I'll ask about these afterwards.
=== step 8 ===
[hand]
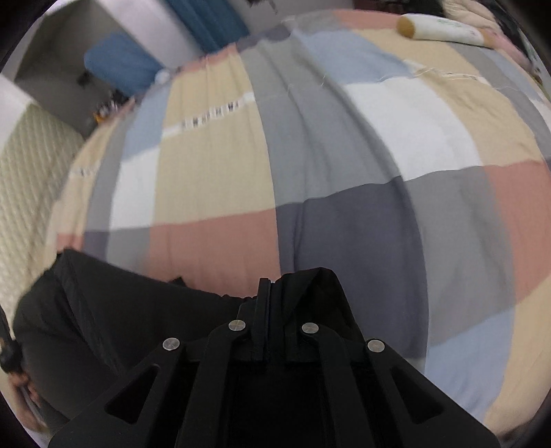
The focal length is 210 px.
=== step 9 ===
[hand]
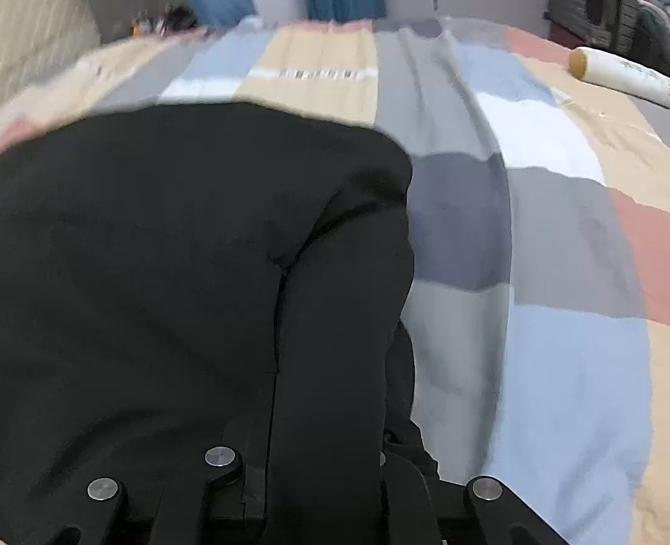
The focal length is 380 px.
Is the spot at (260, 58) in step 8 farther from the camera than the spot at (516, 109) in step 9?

no

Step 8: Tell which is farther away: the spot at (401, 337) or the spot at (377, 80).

spot at (377, 80)

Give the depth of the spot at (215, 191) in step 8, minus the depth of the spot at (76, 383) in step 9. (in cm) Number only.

16.8

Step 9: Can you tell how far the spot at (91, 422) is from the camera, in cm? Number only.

11.1

